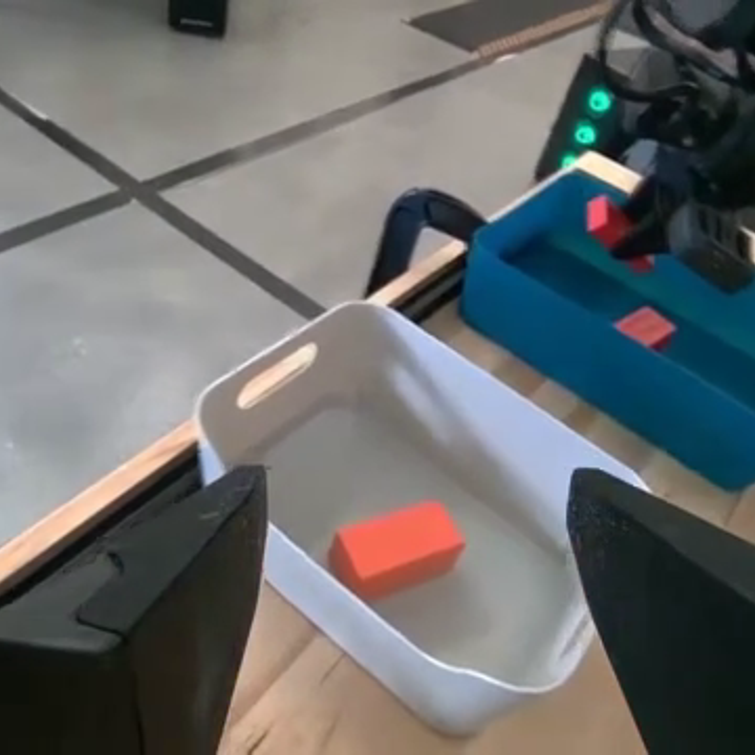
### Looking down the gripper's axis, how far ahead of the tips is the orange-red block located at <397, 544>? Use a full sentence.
The forward distance from the fingertips along the tool axis to the orange-red block located at <397, 544> is 19.0cm.

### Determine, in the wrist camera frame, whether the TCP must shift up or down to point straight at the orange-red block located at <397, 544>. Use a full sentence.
To point right at the orange-red block located at <397, 544>, the image-frame shift for the gripper is down.

